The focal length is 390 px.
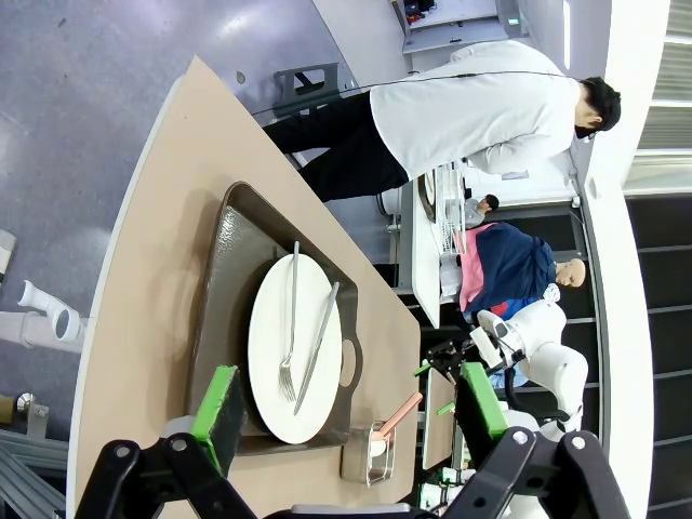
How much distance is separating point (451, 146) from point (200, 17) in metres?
1.349

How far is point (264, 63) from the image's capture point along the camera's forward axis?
2.091 meters

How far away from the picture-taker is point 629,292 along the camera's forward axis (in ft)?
12.791

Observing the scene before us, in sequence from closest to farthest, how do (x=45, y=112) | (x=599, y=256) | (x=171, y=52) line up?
(x=45, y=112), (x=171, y=52), (x=599, y=256)

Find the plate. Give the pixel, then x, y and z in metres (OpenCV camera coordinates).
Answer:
(271, 346), at (-0.089, 0.100, 0.468)

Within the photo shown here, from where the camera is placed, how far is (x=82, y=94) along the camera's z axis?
39.15 inches

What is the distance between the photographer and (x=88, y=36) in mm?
976

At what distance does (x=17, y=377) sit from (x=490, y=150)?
1.621 metres

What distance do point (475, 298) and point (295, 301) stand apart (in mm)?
2007

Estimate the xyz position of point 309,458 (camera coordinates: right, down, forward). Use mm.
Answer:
(-54, 296, 550)

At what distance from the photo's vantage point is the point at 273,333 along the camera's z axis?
0.470 metres

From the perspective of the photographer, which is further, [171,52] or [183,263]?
[171,52]

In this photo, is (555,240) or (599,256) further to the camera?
(555,240)

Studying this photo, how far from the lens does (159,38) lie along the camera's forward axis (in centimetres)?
130.6

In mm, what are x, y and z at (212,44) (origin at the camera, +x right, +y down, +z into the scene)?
(-645, -1072, 1628)

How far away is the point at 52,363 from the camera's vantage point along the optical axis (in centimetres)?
87.5

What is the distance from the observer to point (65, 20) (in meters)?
0.869

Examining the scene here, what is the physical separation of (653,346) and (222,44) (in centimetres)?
500.3
